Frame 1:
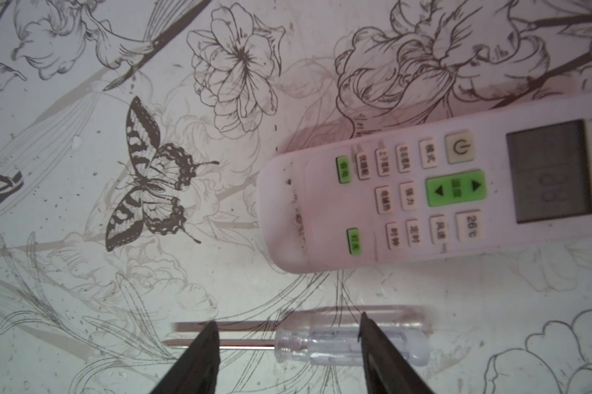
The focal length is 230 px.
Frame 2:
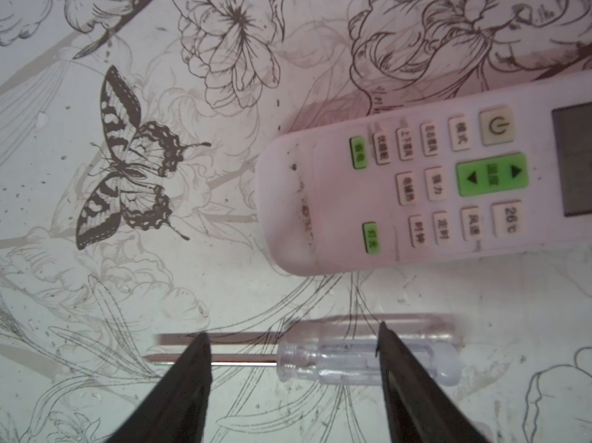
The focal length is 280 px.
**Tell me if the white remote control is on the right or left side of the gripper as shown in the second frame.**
right

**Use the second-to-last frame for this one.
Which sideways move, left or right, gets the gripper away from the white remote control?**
left

